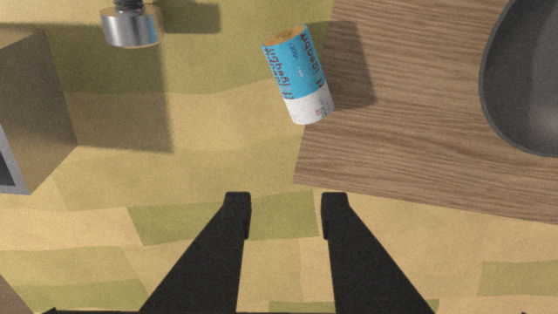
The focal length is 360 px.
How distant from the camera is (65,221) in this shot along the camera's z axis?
37.5 centimetres

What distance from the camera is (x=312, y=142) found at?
1.011 feet

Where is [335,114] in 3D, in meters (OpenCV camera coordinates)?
(0.045, -0.034, 0.293)

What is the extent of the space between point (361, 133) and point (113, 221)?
26.1cm

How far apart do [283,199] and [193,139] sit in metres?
0.10

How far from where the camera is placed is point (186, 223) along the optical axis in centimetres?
36.9

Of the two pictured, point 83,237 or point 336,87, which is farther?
point 83,237

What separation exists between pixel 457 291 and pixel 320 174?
0.23 metres

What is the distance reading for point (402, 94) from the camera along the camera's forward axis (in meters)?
0.28

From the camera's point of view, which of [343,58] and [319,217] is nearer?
[343,58]

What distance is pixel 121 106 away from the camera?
298 mm

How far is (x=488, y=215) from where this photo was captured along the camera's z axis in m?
0.34

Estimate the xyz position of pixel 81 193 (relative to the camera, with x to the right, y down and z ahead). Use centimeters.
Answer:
(-19.1, 3.5, 35.2)

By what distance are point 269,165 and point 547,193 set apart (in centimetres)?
25.1

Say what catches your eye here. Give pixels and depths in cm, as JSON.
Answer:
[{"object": "battery", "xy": [298, 74], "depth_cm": 24.1}]

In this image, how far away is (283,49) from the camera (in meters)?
0.23

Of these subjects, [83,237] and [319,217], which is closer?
[319,217]

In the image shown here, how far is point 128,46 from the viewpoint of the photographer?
23.1 cm
